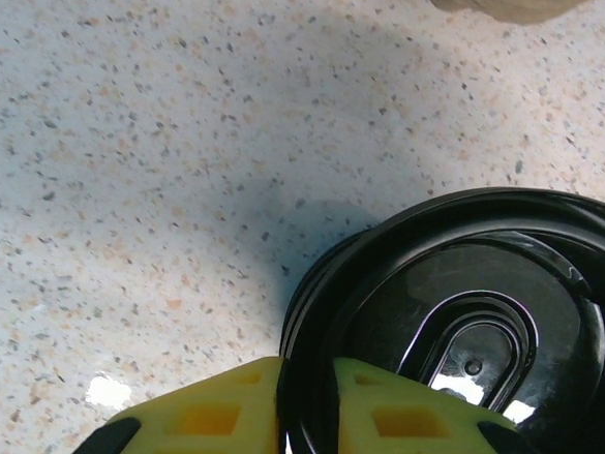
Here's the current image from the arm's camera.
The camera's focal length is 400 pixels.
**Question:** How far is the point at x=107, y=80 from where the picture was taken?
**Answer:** about 0.145 m

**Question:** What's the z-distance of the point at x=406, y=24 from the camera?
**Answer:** about 0.160 m

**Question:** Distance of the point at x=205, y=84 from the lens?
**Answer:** about 0.150 m

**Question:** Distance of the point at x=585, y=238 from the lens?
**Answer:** about 0.077 m

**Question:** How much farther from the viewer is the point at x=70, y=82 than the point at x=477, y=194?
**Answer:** about 0.068 m

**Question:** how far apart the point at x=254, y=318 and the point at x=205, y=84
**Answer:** about 0.091 m

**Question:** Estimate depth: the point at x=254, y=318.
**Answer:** about 0.158 m

